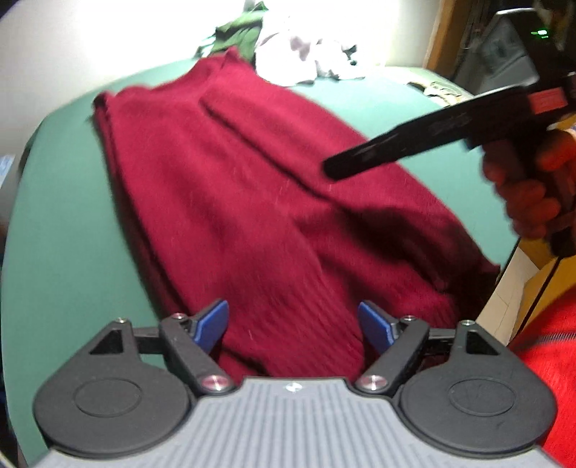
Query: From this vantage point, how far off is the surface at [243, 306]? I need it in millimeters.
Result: 144 millimeters
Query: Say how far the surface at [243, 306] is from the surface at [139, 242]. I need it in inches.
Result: 3.8 inches
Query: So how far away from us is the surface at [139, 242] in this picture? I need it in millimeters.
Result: 173 millimeters
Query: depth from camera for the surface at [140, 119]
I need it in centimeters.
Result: 26.8 centimeters
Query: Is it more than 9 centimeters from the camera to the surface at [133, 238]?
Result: yes
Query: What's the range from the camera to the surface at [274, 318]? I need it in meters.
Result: 0.139 meters
